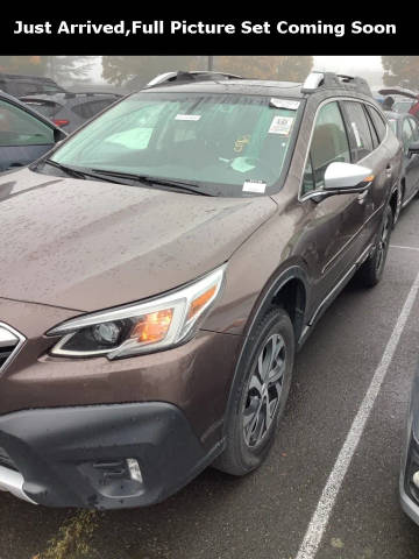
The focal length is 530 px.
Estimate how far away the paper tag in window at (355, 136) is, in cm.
367.8
